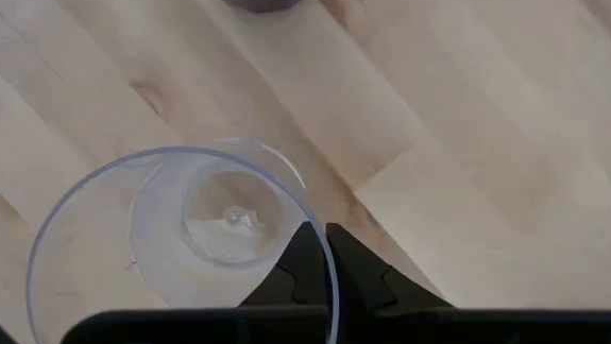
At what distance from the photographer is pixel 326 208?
17.1 cm

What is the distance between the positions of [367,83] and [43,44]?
0.159m

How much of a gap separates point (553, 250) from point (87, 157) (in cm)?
23.7

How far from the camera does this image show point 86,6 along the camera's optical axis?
0.533ft

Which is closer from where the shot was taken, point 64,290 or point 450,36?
point 450,36

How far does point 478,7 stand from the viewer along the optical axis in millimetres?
158

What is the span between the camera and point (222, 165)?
0.552 ft

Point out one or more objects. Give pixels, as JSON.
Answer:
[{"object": "clear cup", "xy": [187, 251]}]

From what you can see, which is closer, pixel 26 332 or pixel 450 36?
pixel 450 36

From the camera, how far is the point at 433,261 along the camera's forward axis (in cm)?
17.2

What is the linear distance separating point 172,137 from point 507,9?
0.167m

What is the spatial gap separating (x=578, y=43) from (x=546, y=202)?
0.242 ft

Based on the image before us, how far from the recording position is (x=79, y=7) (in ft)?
0.534

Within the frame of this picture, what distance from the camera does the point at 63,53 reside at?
165 millimetres

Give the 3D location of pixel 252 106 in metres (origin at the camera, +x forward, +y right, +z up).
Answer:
(0.166, -0.026, 0.031)

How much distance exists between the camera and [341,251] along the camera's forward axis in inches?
3.30

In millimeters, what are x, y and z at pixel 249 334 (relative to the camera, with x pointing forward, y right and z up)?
(35, -6, -17)
